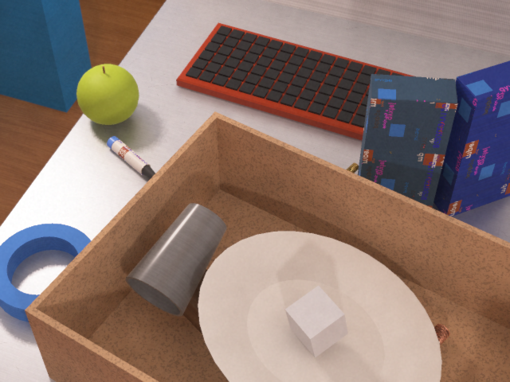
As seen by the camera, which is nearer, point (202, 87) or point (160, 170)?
point (160, 170)

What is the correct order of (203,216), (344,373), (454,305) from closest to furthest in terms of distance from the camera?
(344,373)
(203,216)
(454,305)

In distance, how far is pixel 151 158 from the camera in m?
1.038

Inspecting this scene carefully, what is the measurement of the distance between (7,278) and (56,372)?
0.425 ft

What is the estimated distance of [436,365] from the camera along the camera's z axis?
801 mm

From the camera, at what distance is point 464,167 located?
0.914 m

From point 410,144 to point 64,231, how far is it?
1.259 feet

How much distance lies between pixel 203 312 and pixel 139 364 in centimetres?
12.4

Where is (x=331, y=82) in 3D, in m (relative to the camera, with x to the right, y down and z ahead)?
(0.098, -0.141, 1.105)

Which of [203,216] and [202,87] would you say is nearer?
[203,216]

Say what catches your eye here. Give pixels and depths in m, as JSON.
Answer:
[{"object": "plate", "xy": [284, 275], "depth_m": 0.850}, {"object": "cup", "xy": [178, 259], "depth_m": 0.814}]

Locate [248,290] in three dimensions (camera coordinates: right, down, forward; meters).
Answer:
(-0.007, 0.095, 0.820)

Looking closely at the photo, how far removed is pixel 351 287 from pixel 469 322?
5.17 inches

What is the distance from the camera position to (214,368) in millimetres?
847

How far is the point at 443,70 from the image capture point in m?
1.146

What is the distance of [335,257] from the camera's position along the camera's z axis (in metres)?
0.877

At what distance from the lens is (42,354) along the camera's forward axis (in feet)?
2.647

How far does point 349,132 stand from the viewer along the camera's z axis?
1.055m
